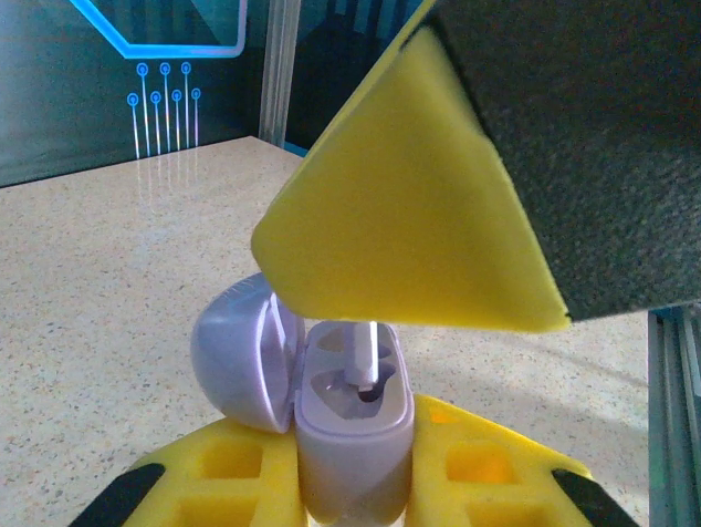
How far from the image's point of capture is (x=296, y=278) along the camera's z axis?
6.2 centimetres

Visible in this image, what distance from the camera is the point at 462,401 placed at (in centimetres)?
36.0

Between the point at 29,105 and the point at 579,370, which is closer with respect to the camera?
the point at 579,370

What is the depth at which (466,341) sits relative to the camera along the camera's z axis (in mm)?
428

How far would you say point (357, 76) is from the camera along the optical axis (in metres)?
0.731

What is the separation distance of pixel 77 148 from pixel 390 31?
48.7 cm

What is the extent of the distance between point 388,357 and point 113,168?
0.633 m

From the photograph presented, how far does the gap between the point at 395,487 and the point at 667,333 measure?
61.2 centimetres

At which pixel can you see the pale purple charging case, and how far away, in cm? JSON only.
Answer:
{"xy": [356, 442], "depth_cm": 6.3}

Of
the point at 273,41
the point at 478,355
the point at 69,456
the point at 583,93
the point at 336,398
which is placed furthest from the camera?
the point at 273,41

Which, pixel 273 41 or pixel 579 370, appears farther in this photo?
pixel 273 41

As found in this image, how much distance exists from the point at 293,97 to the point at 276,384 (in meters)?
0.818

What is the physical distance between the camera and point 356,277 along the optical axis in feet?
0.184

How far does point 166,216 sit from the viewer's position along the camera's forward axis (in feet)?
1.701

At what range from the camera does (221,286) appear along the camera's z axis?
0.428 metres

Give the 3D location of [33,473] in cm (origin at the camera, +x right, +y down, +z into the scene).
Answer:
(-18.6, 12.3, 25.0)

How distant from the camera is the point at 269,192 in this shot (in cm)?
63.0

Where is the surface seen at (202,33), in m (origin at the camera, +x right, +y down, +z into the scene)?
(-0.225, -0.349, 0.649)
